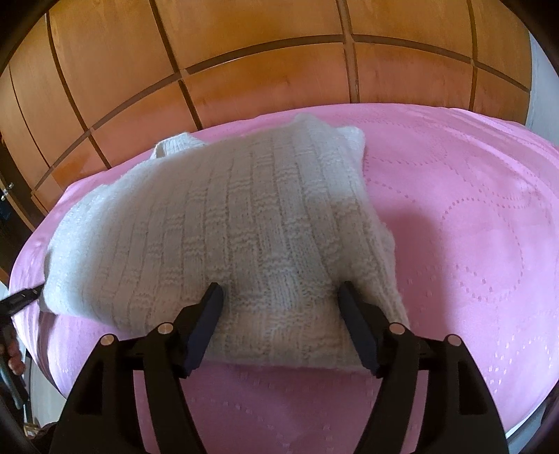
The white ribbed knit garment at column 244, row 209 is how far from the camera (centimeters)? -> 13.2 centimeters
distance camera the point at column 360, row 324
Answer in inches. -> 3.1 inches
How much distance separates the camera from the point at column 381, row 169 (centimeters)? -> 20.5 centimeters
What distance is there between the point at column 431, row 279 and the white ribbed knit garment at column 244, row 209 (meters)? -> 0.136 meters
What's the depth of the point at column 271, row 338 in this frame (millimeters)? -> 100 millimeters
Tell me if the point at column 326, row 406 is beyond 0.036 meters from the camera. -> Yes
